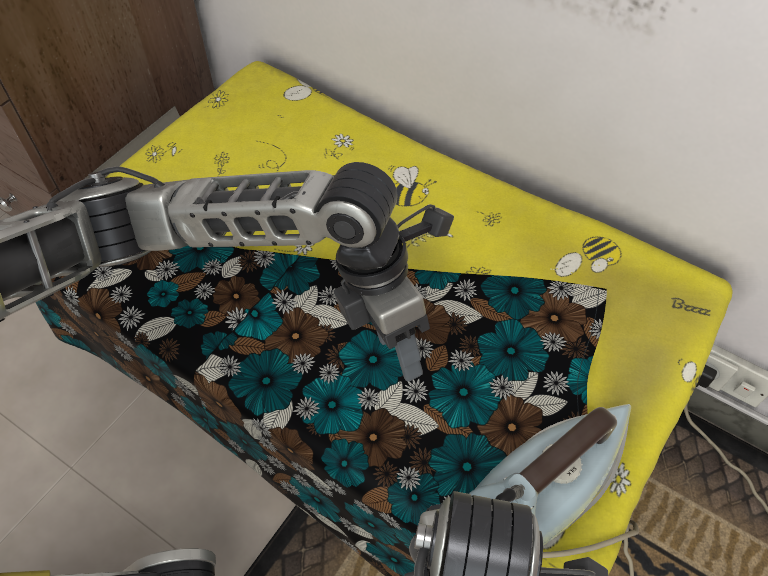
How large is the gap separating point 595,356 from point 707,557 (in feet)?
1.675

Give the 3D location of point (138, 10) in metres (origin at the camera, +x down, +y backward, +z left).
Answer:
(-0.501, -1.275, 0.443)

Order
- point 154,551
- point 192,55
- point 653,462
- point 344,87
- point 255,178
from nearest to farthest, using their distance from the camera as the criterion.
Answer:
point 255,178, point 653,462, point 154,551, point 344,87, point 192,55

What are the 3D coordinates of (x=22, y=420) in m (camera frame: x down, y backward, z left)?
(0.258, -1.373, 0.703)

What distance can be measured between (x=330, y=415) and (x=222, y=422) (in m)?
0.205

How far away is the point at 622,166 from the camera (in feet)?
3.573

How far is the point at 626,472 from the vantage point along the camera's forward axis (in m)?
0.917

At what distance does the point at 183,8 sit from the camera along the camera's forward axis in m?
1.367

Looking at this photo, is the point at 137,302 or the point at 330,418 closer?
the point at 330,418

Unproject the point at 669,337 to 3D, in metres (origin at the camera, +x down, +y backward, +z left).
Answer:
(0.072, -1.033, -0.418)

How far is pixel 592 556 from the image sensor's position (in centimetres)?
85.7

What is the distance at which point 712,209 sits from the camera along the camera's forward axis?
3.445 ft

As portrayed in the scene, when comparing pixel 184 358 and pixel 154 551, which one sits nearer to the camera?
pixel 184 358

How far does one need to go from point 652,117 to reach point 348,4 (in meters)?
0.527

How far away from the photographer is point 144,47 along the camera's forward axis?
132.9cm

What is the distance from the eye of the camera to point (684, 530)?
1265mm

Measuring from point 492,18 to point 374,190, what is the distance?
546 millimetres

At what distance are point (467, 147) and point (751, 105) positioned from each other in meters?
0.476

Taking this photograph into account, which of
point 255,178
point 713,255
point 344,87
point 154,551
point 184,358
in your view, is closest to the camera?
point 255,178

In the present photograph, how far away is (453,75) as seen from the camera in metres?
1.155

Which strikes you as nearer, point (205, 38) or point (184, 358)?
point (184, 358)

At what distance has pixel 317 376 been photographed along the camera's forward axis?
3.242 ft

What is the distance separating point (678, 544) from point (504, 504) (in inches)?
38.61
